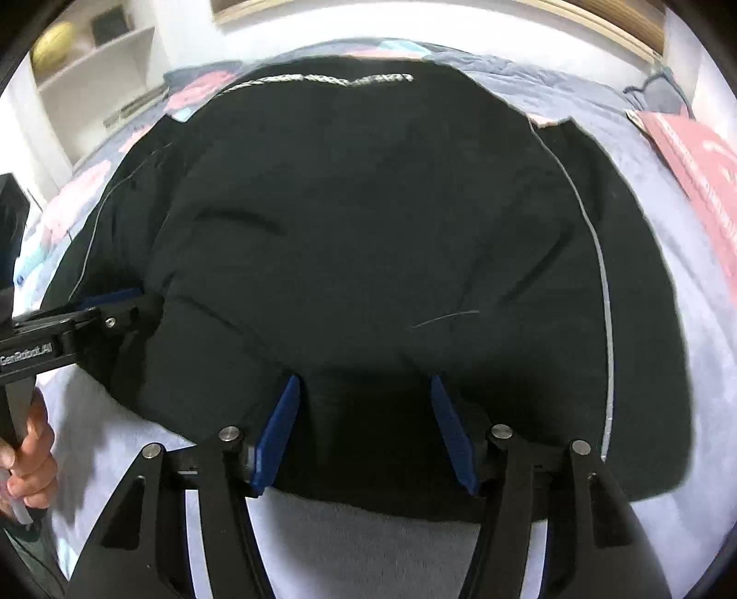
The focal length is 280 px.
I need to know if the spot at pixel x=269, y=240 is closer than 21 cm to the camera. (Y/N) Y
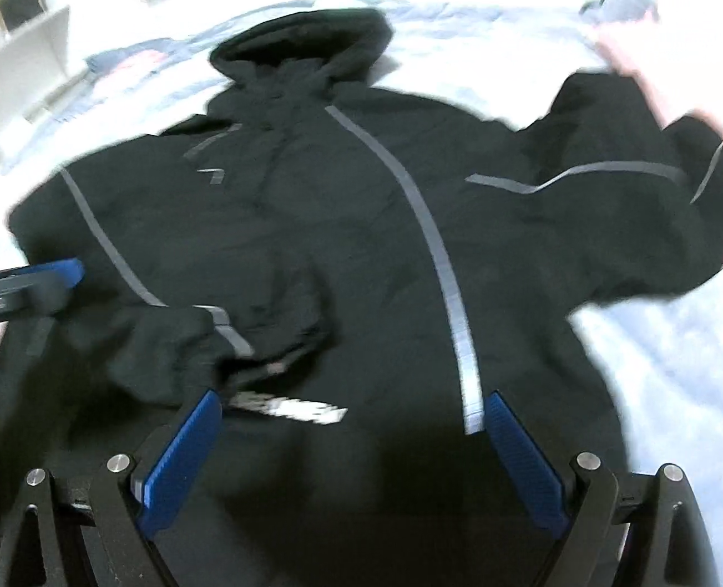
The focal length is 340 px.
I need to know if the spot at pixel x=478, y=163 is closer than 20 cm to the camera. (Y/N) N
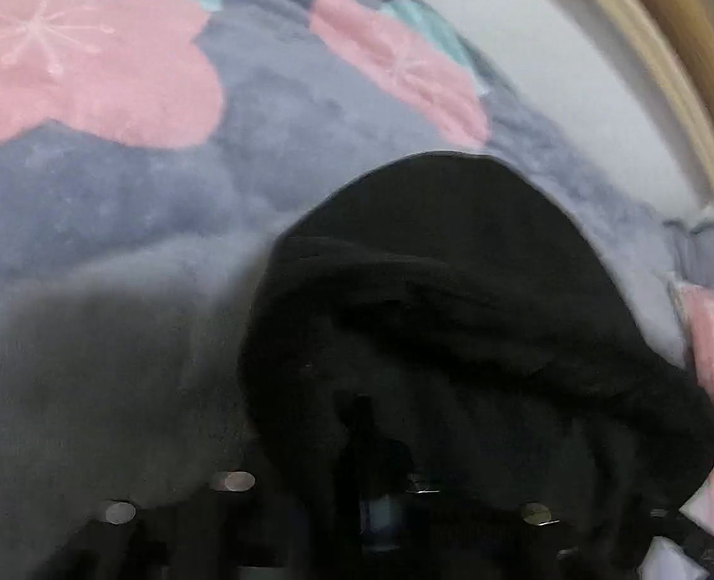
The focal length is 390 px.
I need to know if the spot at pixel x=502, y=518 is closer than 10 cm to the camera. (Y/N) Y
